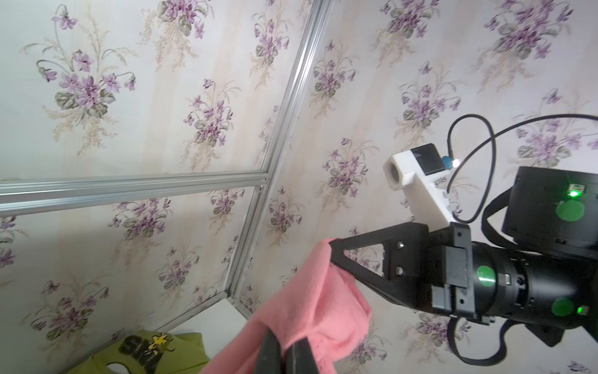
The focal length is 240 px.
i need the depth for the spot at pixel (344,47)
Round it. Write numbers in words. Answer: twenty-four inches
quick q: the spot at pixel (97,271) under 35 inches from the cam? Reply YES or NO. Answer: YES
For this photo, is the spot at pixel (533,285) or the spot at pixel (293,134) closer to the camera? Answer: the spot at pixel (533,285)
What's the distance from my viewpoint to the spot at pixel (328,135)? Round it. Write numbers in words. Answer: twenty-six inches
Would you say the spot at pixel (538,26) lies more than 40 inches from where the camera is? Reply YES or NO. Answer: NO
